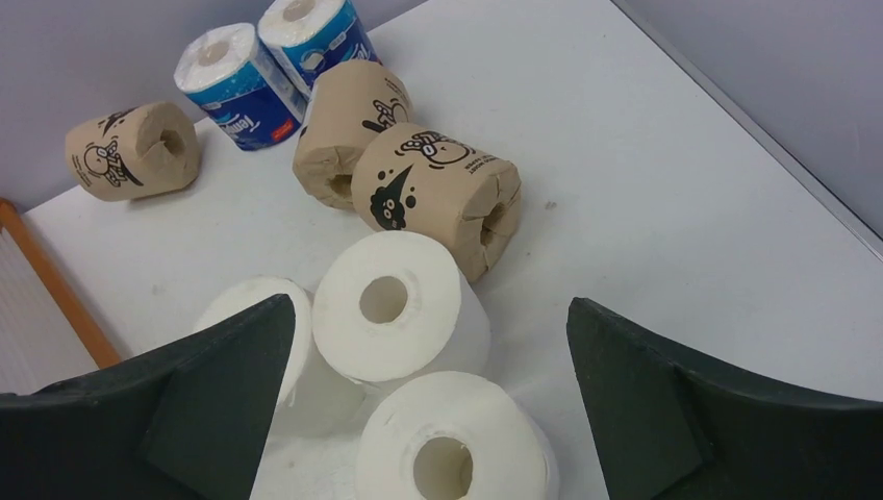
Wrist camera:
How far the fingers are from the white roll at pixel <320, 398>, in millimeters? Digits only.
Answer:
215
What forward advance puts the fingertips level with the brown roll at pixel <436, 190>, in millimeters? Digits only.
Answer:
169
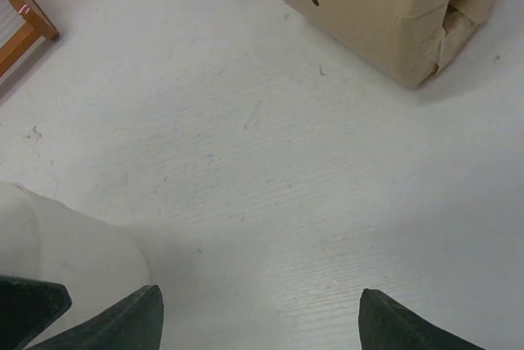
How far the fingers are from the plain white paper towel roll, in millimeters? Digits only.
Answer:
143
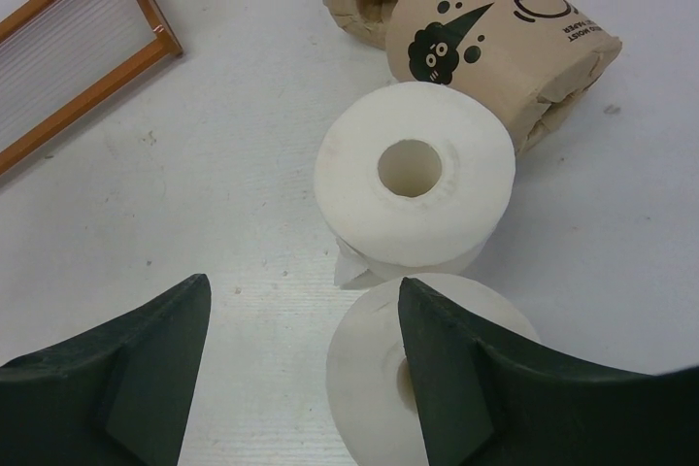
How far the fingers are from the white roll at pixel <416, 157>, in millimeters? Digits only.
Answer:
131
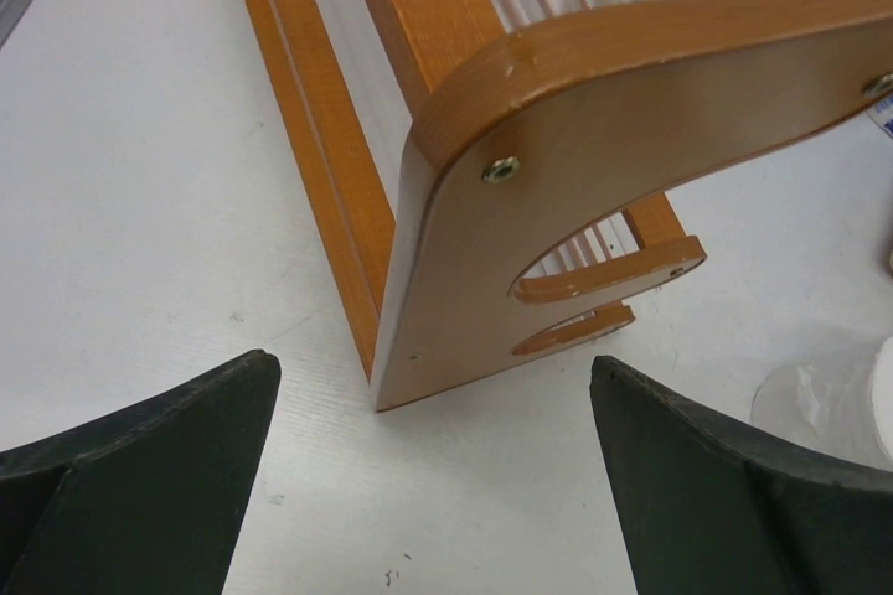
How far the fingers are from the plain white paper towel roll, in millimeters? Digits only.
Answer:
292
